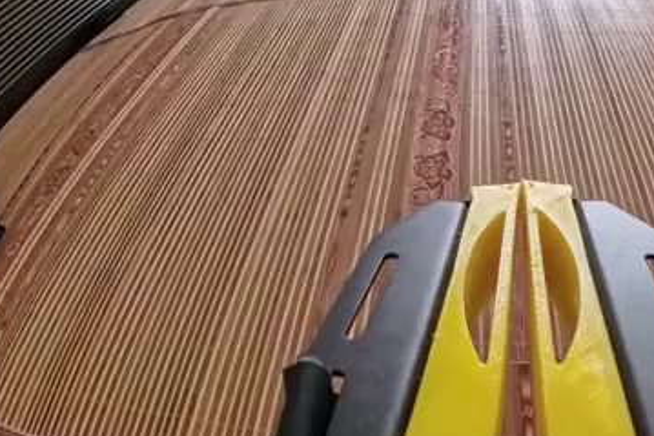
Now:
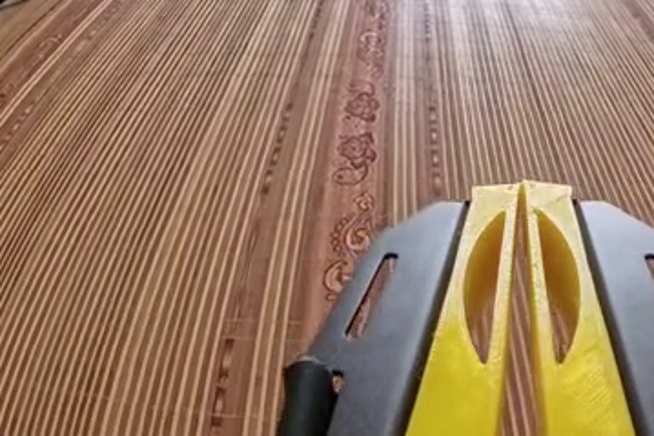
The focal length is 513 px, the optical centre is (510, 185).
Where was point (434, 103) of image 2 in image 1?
[509, 117]
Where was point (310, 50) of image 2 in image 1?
[385, 71]
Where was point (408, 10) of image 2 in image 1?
[482, 23]
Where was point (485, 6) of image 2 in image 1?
[558, 13]
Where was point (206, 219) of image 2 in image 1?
[287, 244]
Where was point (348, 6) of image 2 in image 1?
[422, 24]
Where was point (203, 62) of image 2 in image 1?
[282, 90]
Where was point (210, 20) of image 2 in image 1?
[288, 48]
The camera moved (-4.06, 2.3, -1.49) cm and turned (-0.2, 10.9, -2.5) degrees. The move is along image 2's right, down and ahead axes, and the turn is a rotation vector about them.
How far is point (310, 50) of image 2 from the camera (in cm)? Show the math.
Match in image 1: (385, 71)
Lens distortion: too large to triangulate
Estimated depth ≈ 121.4 cm
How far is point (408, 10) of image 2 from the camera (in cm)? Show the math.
Match in image 1: (482, 23)
Lens distortion: too large to triangulate
Estimated depth ≈ 143.5 cm
